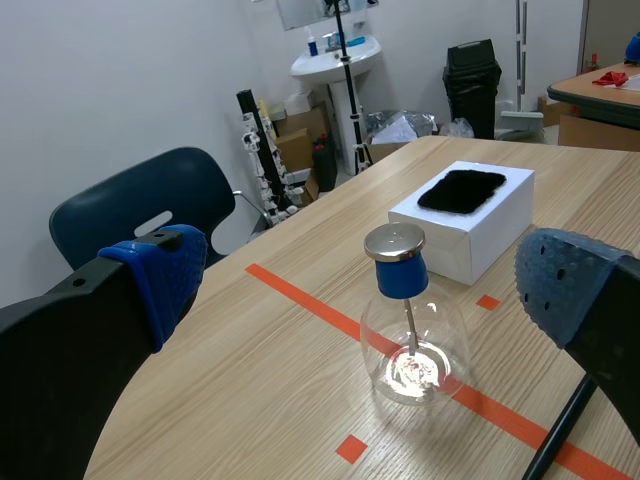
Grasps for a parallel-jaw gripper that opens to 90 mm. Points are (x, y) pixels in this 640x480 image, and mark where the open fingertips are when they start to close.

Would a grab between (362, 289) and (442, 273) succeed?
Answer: Yes

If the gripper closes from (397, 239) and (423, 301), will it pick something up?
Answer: Yes

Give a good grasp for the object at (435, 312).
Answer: [[345, 285], [455, 260]]

